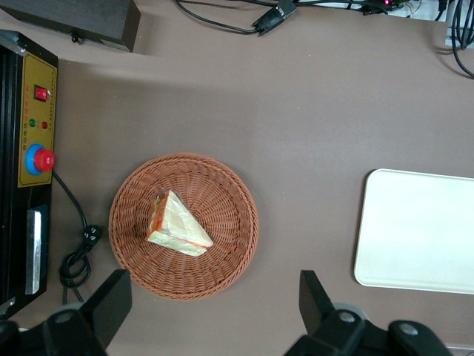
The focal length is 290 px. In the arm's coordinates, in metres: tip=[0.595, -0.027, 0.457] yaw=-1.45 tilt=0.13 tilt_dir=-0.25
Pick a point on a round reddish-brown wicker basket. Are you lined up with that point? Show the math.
Round reddish-brown wicker basket: pixel (218, 198)
Spot straight below the gripper: (222, 198)
Offset right in the image ≈ -0.008 m
Offset up in the image ≈ 0.000 m
Image right, in the arm's axes = (cos(yaw), sin(yaw)) = (cos(-1.45), sin(-1.45)) = (0.121, -0.993)
Image up, in the arm's axes = (-sin(yaw), cos(yaw)) = (0.993, 0.121)
Move = offset right × image right + offset up × image up = -0.008 × (0.121, -0.993) + 0.000 × (0.993, 0.121) = (-0.001, 0.008) m
New position = tip + move = (0.595, -0.027) + (-0.001, 0.008) = (0.594, -0.019) m
Length of the move = √((-0.001)² + 0.008²) = 0.008 m
Lined up (within 0.02 m)? 0.008 < 0.02, so yes
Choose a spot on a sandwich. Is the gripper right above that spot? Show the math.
Sandwich: pixel (173, 229)
Spot straight below the gripper: (222, 198)
Offset right in the image ≈ -0.085 m
Offset up in the image ≈ -0.043 m
Image right, in the arm's axes = (cos(yaw), sin(yaw)) = (cos(-1.45), sin(-1.45)) = (0.121, -0.993)
Image up, in the arm's axes = (-sin(yaw), cos(yaw)) = (0.993, 0.121)
Move = offset right × image right + offset up × image up = -0.085 × (0.121, -0.993) + (-0.043) × (0.993, 0.121) = (-0.053, 0.079) m
New position = tip + move = (0.595, -0.027) + (-0.053, 0.079) = (0.542, 0.052) m
Length of the move = √((-0.053)² + 0.079²) = 0.095 m
Lined up (within 0.02 m)? 0.095 ≥ 0.02, so no
